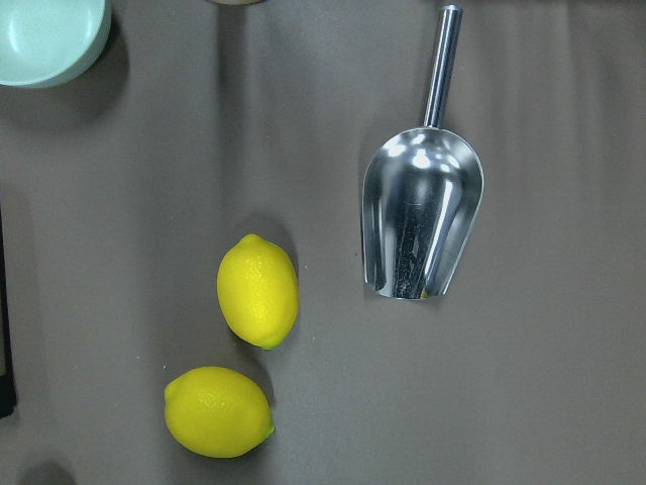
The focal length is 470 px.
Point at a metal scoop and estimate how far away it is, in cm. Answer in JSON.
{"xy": [422, 182], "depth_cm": 38.0}
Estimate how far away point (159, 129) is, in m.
0.410
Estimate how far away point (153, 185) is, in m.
0.411
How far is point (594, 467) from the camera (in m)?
0.424
